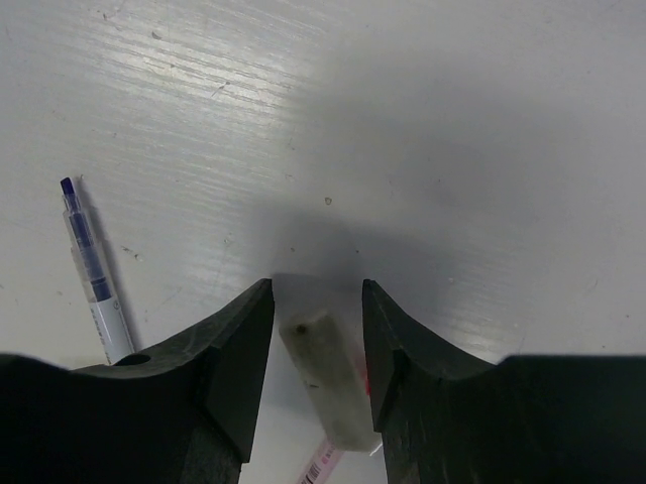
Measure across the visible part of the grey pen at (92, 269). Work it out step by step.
True size ≈ 1.0 cm
Edge pixels: (79, 274), (107, 265)
Size in pixels = √((107 - 79)² + (274 - 265)²) = 29 px
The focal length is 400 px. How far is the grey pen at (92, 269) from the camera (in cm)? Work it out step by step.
Depth = focal length × true size / size in pixels = 400 × 1.0 / 29 = 13.8 cm
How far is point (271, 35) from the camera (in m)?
0.13
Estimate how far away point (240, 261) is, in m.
0.15
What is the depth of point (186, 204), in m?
0.14
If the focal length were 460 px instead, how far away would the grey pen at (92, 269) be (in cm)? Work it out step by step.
Depth = focal length × true size / size in pixels = 460 × 1.0 / 29 = 15.9 cm
